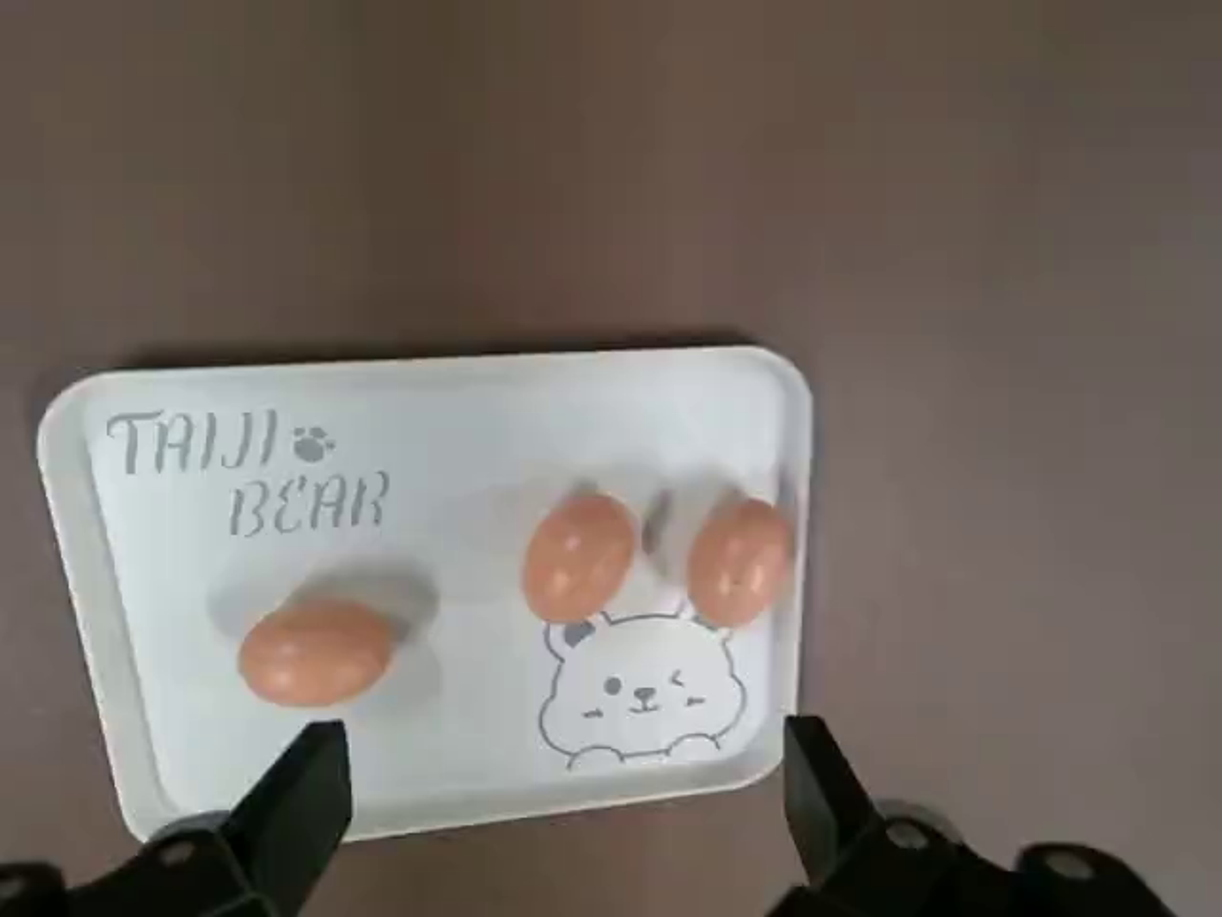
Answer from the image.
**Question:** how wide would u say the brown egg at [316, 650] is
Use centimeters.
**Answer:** 5.9 cm

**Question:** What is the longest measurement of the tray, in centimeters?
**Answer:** 31.5 cm

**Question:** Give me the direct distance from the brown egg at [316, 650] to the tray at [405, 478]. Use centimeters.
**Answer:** 7.8 cm

